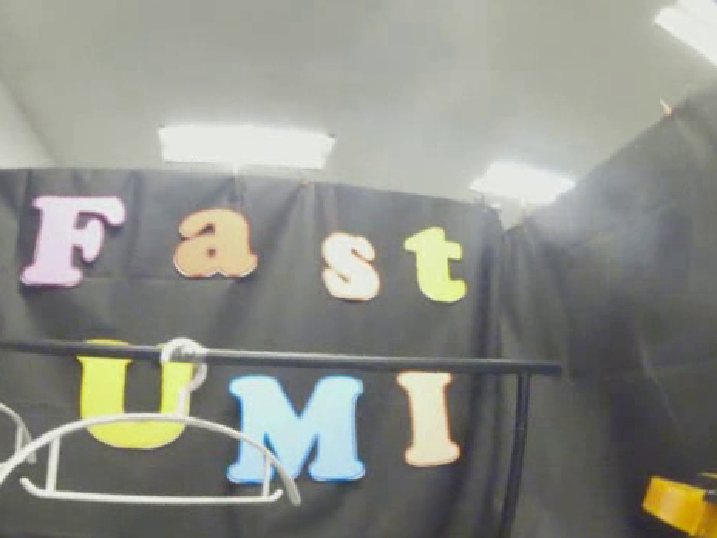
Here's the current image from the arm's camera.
Question: Determine whether the black rail at 197,356 is positioned at a distance of less than 3 ft from the camera. True or false?
Answer: True.

Question: quick q: the surface at 546,170 under 30 ft from the cam? True or false?
Answer: True.

Question: Tell me which of the surface at 447,78 and the surface at 346,132 is more distant from the lens. Tell me briefly.
Answer: I'd go with the surface at 346,132.

Question: Between the black rail at 197,356 and the surface at 447,78, what's the distance in feet? Tell me briefly.
Answer: That's roughly 10.0 ft.

Question: Quick one: the surface at 366,108 nearer the lens than the surface at 176,368? True or false?
Answer: False.

Question: Please report the distance between the lens and the surface at 366,398. Answer in feet. Tell me briefly.
Answer: Its depth is about 4.3 ft.

Question: How much distance lies between the surface at 366,108 and the surface at 176,368, point to point in feet? Tell me briefly.
Answer: roughly 8.9 ft

Question: Distance, the surface at 546,170 to the surface at 346,132 in feet? Tell me briefly.
Answer: It's about 6.0 ft.

